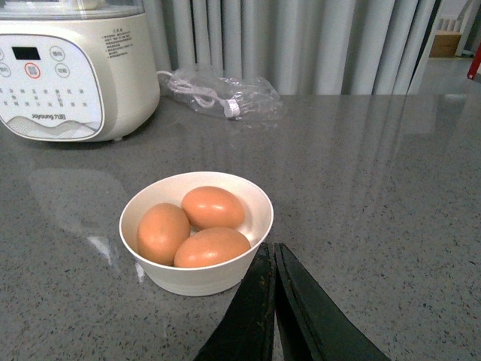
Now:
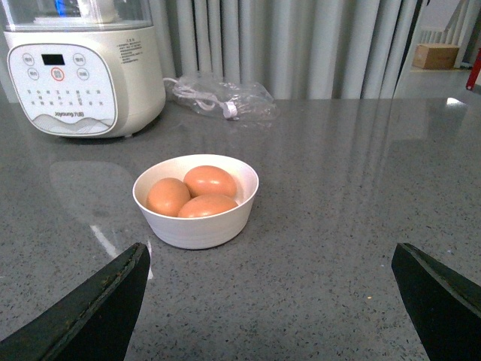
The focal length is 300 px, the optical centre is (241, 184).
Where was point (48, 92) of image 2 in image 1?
[22, 91]
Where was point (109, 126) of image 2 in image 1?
[95, 130]
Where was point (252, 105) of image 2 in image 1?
[256, 103]
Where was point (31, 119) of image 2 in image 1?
[5, 122]
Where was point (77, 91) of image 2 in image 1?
[57, 90]
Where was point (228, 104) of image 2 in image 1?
[230, 102]
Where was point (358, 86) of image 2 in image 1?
[370, 81]
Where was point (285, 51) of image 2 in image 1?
[292, 42]
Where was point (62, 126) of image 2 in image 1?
[40, 130]
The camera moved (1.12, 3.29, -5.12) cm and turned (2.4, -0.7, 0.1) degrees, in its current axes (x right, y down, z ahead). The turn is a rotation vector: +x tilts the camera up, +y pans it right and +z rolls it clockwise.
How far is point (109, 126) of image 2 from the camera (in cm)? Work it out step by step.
In image 1: (95, 130)
Lens distortion: small
With the camera's turn undone = (95, 130) rotated by (-2.4, 0.7, -0.1) degrees = (100, 143)
Disparity in y = 143 - 126 = 17 px
Pixels from centre = 143 - 184 = -41 px
Depth = (focal length * move down - pixels from centre * move ahead) / disparity = (300 * 3.29 - (-41) * (-5.12)) / 17 = (987 - 209.92) / 17 = 777.08 / 17 = 45.7 cm
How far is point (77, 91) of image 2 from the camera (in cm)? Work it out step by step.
In image 1: (57, 90)
Lens distortion: small
With the camera's turn undone = (57, 90) rotated by (-2.4, 0.7, -0.1) degrees = (64, 105)
Disparity in y = 105 - 91 = 14 px
Pixels from centre = 105 - 184 = -79 px
Depth = (focal length * move down - pixels from centre * move ahead) / disparity = (300 * 3.29 - (-79) * (-5.12)) / 14 = (987 - 404.48) / 14 = 582.52 / 14 = 41.6 cm
